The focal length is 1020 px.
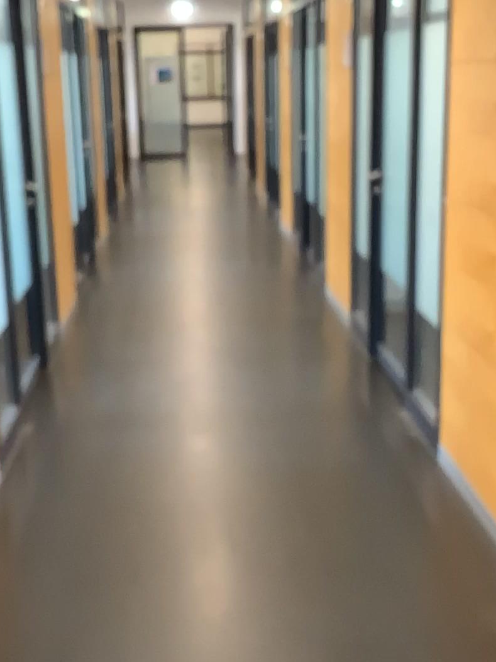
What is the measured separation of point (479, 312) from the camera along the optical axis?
11.7 ft

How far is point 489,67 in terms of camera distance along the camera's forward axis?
10.9 feet

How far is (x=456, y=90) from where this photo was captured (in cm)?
377

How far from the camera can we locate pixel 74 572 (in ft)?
10.9

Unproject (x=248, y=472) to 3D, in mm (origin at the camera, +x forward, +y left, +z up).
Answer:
(4090, -3, -565)

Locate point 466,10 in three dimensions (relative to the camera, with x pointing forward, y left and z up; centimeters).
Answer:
(361, -77, 113)

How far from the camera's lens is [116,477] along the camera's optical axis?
4073 mm

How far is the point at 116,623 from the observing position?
300 cm

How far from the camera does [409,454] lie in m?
4.28

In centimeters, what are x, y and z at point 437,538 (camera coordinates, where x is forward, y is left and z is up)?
(352, -64, -71)

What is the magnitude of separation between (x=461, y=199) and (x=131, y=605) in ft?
6.11

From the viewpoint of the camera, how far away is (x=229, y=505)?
3790mm

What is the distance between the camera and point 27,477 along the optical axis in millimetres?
4088
